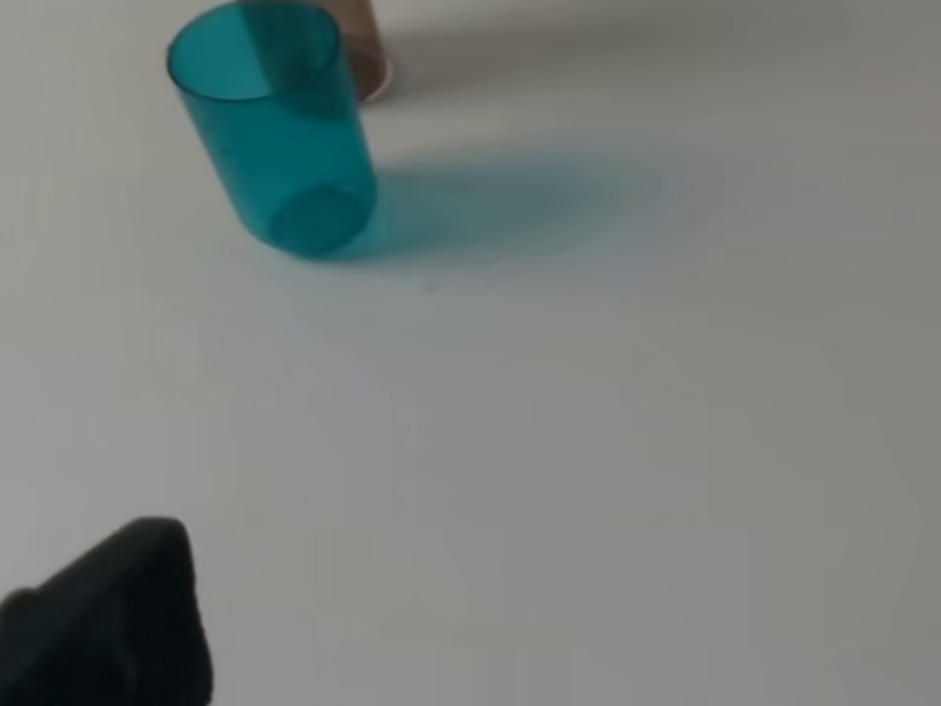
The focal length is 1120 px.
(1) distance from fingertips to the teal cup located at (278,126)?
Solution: roughly 338 mm
